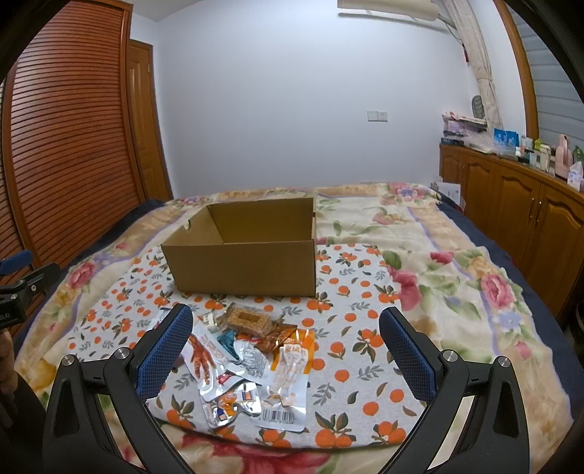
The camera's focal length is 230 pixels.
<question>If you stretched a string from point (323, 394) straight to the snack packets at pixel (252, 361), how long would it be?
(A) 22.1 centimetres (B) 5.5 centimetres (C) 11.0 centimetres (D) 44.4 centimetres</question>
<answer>C</answer>
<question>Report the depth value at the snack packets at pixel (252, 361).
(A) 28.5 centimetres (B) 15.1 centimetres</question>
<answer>A</answer>
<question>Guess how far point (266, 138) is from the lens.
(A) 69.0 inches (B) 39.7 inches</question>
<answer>A</answer>
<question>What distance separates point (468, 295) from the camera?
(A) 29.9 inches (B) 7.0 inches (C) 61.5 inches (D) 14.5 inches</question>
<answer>D</answer>
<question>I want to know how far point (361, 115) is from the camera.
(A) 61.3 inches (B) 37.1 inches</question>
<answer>A</answer>
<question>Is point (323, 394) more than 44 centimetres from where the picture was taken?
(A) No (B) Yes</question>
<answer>A</answer>
